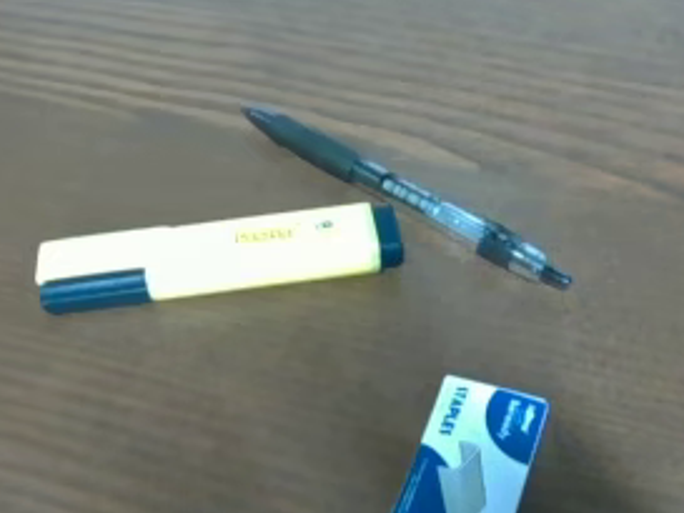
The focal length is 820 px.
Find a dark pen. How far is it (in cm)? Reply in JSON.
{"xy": [497, 243], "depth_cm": 27.9}
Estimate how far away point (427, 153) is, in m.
0.32
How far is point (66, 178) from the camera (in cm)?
30.2
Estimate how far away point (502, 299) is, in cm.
27.1
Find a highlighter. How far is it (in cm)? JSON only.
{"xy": [319, 243], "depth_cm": 26.7}
